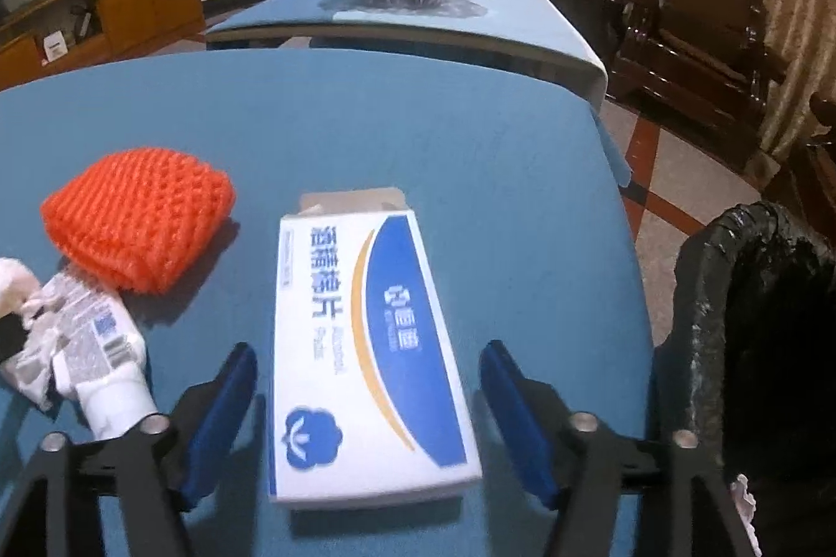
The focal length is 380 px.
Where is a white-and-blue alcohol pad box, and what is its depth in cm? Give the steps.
Location: (375, 358)
Endpoints: (274, 359), (454, 351)
Size in pixels = √((454 - 274)² + (359 - 351)²) = 180 px
Physical size ≈ 5.2 cm
Distance = focal length · physical size / size in pixels = 380 · 5.2 / 180 = 11.0 cm
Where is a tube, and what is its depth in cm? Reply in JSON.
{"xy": [101, 351], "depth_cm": 12.7}
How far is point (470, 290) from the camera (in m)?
0.161
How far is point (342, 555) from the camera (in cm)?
9.2
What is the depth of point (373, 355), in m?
0.106
